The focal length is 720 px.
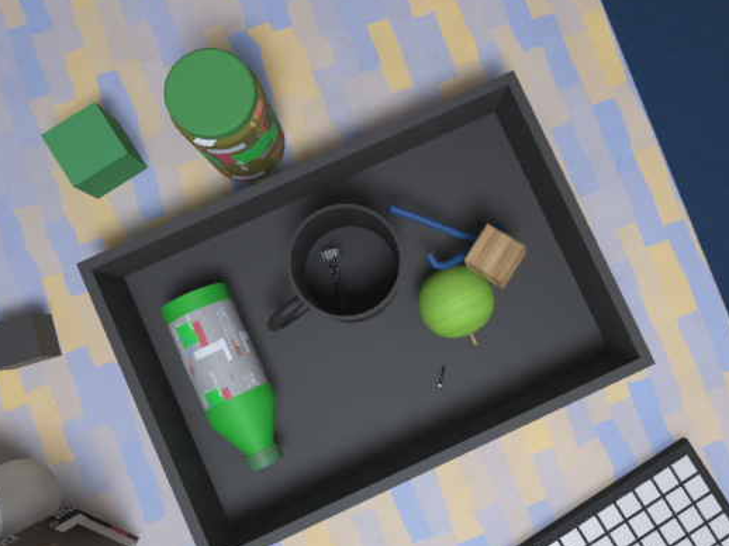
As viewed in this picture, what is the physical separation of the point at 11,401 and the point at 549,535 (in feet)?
1.57

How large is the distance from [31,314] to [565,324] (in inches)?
17.85

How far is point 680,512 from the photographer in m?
0.60

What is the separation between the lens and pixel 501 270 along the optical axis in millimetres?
549

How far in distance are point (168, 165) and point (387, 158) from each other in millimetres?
197

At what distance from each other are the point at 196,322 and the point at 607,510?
377 millimetres

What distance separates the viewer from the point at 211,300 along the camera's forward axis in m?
0.59

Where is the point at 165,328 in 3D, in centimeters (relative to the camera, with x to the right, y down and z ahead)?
(-17.4, 4.9, 64.1)

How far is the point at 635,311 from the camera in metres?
0.63

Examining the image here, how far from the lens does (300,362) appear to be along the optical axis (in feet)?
2.08

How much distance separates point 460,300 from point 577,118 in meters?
0.22

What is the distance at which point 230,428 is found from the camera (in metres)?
0.58

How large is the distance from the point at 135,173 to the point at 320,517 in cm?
33.8

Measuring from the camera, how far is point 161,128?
66.0 centimetres

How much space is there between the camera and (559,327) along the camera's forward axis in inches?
24.86

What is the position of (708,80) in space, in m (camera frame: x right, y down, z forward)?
(0.693, -0.387, 1.424)

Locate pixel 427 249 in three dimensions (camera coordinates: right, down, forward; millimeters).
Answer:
(56, -21, 641)

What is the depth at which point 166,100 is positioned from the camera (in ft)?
1.68
